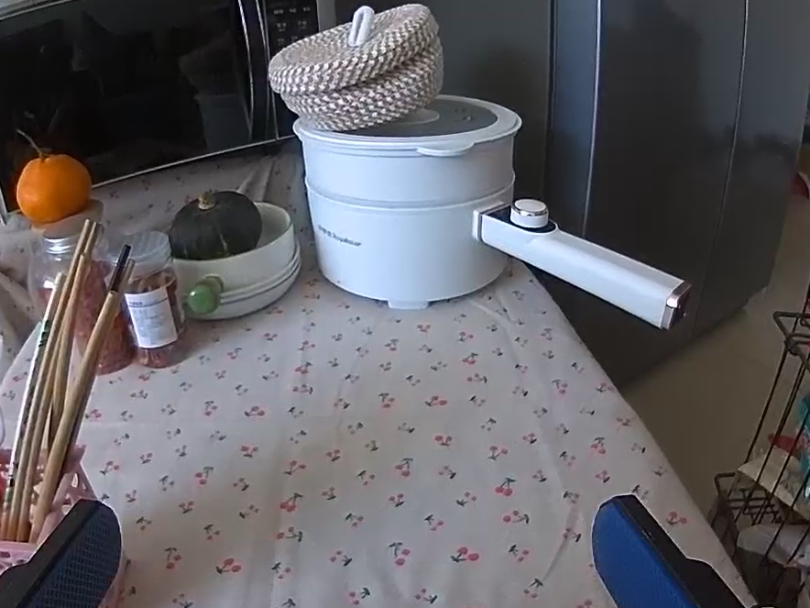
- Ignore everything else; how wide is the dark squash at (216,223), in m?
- 0.098 metres
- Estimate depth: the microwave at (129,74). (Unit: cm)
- 58.5 centimetres
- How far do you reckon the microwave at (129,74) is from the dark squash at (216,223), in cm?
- 24.2 centimetres
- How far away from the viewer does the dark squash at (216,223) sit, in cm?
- 55.3 centimetres
